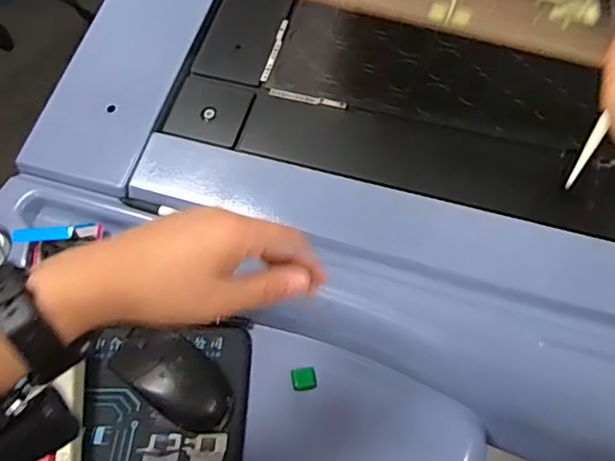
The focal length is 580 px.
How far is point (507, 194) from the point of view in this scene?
515mm

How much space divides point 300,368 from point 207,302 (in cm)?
21.5

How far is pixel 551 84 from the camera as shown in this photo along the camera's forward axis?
53.7 centimetres

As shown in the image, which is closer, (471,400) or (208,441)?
(208,441)

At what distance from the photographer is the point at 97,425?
1.559 ft

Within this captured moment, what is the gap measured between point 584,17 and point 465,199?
0.177 m

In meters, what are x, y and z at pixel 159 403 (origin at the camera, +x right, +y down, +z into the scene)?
(-0.123, 0.144, 0.482)

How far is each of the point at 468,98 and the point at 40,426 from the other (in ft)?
1.467

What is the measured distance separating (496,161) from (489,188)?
28mm

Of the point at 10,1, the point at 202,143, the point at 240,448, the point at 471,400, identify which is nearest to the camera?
the point at 240,448

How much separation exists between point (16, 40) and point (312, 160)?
0.793 m

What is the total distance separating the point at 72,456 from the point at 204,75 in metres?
0.374

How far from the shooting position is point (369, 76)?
57.1cm

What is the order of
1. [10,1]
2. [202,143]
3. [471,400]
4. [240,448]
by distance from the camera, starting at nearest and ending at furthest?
[240,448] → [471,400] → [202,143] → [10,1]

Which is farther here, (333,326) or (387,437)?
(333,326)

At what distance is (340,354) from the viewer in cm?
52.7

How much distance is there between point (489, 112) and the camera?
54.5cm

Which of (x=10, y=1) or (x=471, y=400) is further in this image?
(x=10, y=1)

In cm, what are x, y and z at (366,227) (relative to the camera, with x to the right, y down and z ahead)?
(5.6, -0.3, 54.7)

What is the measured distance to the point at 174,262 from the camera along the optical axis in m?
0.307

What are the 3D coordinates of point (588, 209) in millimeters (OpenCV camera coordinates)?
(240, -18, 489)

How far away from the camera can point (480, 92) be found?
0.551m

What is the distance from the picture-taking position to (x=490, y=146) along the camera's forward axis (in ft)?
1.761
